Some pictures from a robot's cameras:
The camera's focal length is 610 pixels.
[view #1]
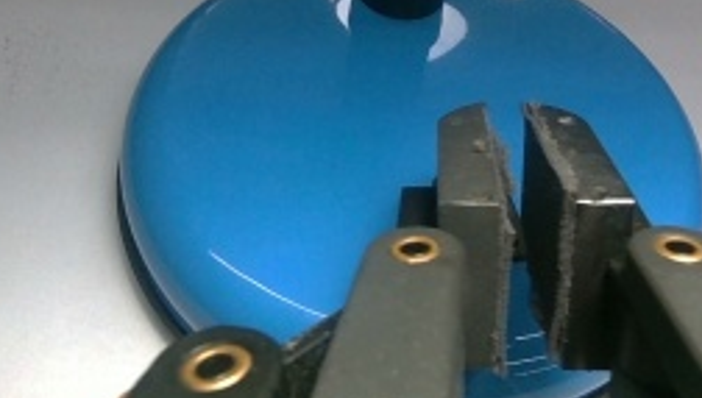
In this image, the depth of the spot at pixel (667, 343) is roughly 58 millimeters.
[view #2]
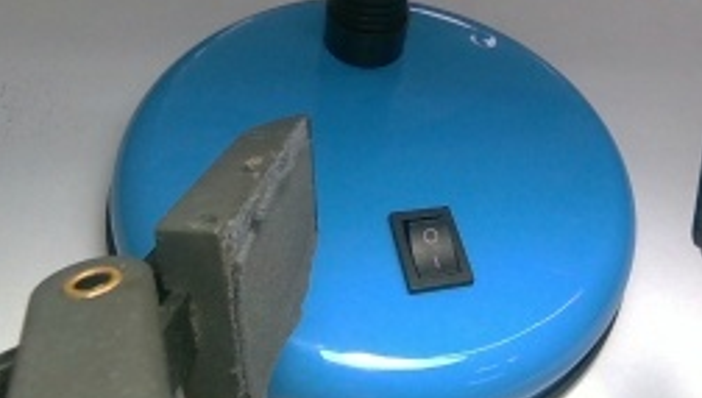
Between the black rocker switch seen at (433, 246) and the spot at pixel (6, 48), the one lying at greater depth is the spot at pixel (6, 48).
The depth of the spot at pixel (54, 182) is 177 millimeters.
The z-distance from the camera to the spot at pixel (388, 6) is 164 millimeters.
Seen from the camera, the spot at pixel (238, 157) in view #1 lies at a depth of 128 millimeters.
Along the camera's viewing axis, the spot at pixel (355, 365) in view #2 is 127 millimeters out.
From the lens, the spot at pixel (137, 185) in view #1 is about 129 millimeters away.
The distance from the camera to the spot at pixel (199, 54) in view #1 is 145 millimeters.
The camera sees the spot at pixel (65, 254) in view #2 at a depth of 164 millimeters.
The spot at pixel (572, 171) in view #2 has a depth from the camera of 159 millimeters.
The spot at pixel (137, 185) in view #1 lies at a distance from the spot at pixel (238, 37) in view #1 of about 43 millimeters.
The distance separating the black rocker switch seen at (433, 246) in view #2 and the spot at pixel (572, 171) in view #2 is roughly 49 millimeters.
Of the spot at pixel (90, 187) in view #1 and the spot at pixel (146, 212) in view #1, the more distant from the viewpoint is the spot at pixel (90, 187) in view #1.
